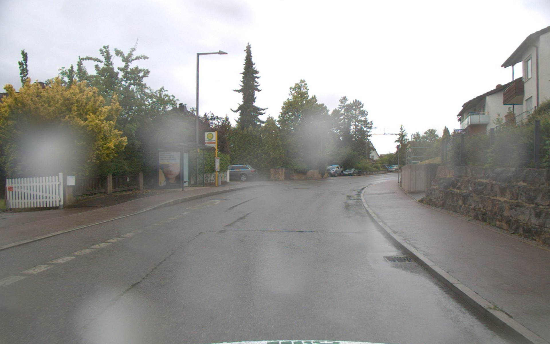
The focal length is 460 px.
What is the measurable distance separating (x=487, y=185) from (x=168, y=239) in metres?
8.26

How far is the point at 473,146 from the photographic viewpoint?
14457mm

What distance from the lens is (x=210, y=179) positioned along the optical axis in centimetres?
3254

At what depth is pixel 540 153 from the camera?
34.1 ft

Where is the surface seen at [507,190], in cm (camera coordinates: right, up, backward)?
(535, -47, -1085)

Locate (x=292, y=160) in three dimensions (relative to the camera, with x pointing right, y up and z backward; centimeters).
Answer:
(144, 95, -5191)

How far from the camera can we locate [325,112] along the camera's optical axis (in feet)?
182

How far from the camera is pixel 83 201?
1699 centimetres

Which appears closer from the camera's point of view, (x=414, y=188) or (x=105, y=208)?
(x=105, y=208)

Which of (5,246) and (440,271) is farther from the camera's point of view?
(5,246)

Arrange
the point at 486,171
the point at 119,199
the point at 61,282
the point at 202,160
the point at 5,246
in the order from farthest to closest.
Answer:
the point at 202,160
the point at 119,199
the point at 486,171
the point at 5,246
the point at 61,282

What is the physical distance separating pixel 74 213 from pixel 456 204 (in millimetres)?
11578

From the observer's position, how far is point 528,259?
739 cm

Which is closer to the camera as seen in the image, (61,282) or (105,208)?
(61,282)

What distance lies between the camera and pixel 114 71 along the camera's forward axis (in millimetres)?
22066

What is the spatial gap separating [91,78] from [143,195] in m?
5.49

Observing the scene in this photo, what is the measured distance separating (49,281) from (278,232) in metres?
5.89

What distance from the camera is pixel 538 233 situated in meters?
8.91

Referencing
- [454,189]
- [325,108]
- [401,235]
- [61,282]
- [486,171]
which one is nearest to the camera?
[61,282]

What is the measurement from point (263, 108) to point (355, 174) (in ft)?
91.6

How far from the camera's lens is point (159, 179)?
24.1 metres

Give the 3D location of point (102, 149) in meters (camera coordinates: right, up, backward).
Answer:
(-6.63, 0.69, -17.27)

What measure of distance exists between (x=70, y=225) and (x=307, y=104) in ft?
147
